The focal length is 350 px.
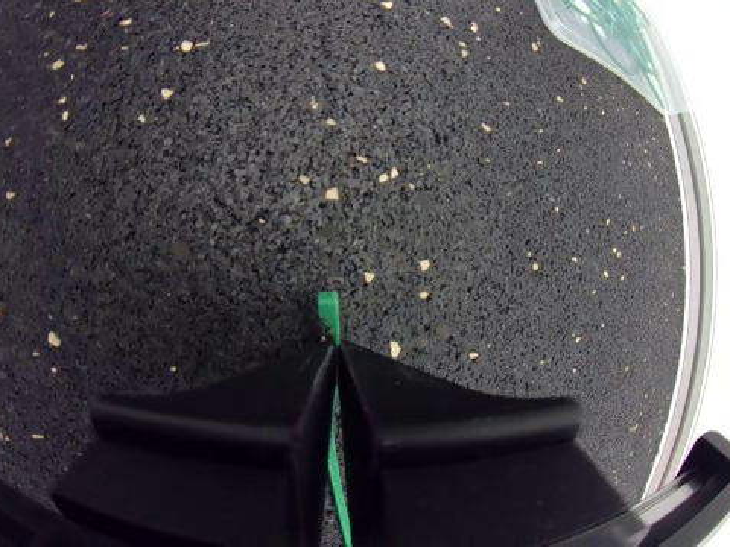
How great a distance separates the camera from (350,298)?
0.118 metres

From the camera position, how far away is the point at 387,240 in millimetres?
122

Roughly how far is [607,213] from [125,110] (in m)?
0.254

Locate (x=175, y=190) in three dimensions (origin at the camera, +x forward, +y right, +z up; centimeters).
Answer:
(9.7, -6.0, 2.6)

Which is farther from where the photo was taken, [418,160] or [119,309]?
[418,160]

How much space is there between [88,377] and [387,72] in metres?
0.160

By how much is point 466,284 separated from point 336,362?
0.210ft

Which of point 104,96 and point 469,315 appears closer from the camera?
point 104,96

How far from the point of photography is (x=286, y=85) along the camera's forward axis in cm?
10.9

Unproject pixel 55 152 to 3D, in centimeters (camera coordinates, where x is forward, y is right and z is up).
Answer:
(7.9, -10.8, 4.1)

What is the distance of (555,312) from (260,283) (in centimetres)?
14.1

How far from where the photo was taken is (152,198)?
0.308 feet

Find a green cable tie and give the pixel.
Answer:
(329, 310)

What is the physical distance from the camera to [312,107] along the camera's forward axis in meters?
0.112

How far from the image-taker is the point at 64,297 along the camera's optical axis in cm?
8.2

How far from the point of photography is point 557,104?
0.162m

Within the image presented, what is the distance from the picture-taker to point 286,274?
0.110m

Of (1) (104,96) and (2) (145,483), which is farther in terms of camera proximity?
(1) (104,96)

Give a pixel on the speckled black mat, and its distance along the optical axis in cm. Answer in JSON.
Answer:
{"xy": [172, 181], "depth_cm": 9.6}
